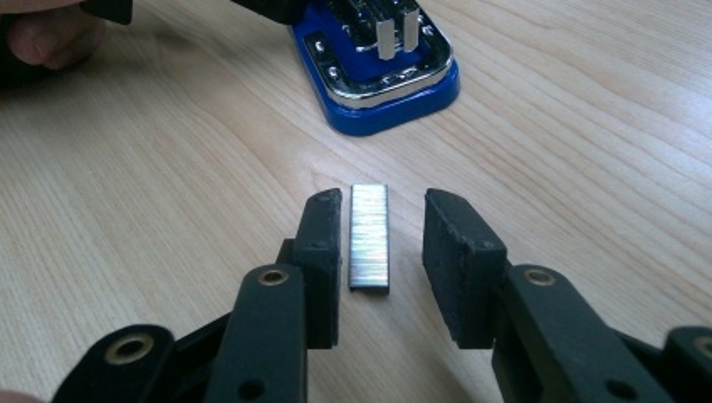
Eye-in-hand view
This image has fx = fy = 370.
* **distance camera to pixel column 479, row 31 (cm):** 17.2
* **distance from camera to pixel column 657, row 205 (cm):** 12.2
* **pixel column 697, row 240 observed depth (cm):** 11.5
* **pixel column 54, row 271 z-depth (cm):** 13.2
